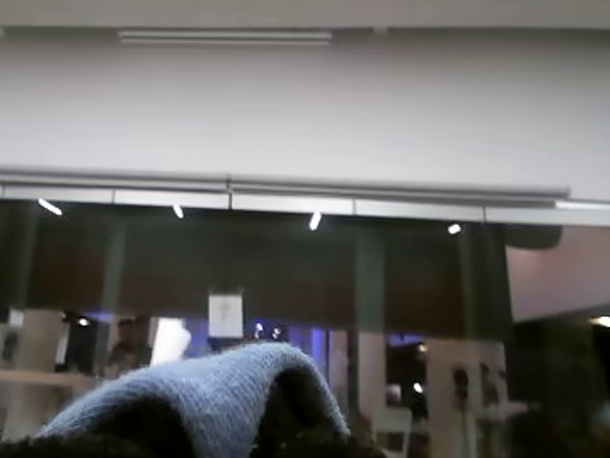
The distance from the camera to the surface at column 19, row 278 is 2.81 meters.
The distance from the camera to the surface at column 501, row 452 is 3.01 meters.
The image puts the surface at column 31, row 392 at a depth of 2.68 meters.
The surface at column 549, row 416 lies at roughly 3.06 meters from the camera.
